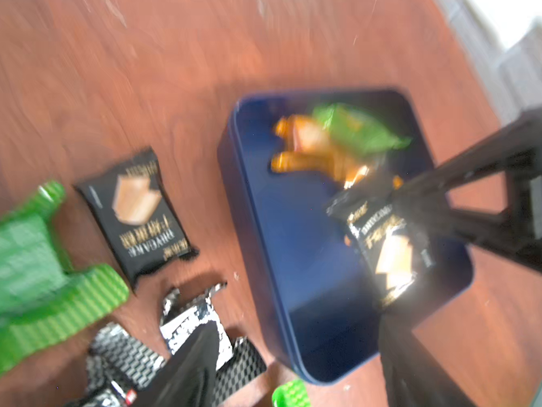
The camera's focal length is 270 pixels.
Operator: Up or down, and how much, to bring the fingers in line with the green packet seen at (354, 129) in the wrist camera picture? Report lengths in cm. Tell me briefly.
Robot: Looks like 0.6 centimeters up.
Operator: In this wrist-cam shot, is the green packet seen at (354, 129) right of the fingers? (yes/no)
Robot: yes
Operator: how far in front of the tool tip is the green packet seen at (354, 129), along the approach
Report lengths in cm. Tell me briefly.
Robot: Estimated 18.7 centimeters.
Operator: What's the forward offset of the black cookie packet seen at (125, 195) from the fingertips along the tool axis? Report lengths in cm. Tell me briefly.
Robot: 9.8 centimeters from the fingertips.
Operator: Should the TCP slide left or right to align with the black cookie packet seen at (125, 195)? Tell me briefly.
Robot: Left, I think.
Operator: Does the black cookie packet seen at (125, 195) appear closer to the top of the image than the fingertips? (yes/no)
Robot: Yes.
